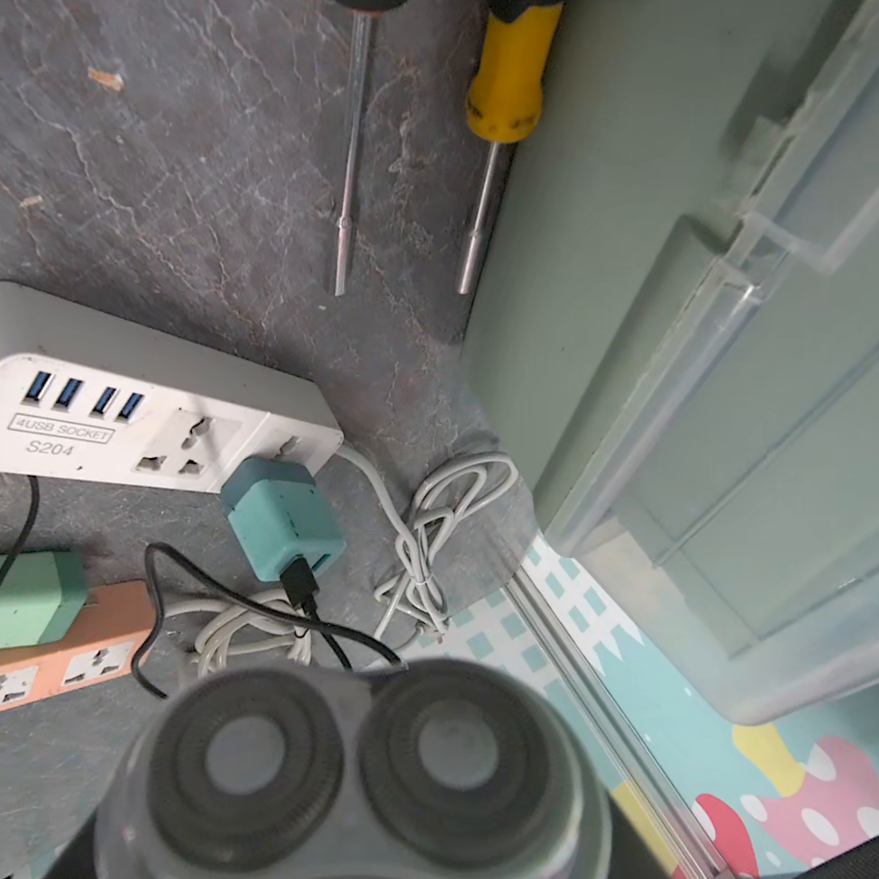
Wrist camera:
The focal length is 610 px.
Not the length, the width: how wide is the teal adapter? Tell me briefly.
Answer:
The teal adapter is approximately 1.7 inches in width.
What is the Euclidean distance between the white power strip seen at (132,398) and the teal adapter seen at (282,519)? Answer in a sentence.
Answer:
The white power strip and the teal adapter sit about 3.0 inches from each other.
Does the white power strip or the teal adapter sit farther from the camera? Answer in a sentence.
Answer:
Of the two, the white power strip and the teal adapter, the farther is the teal adapter.
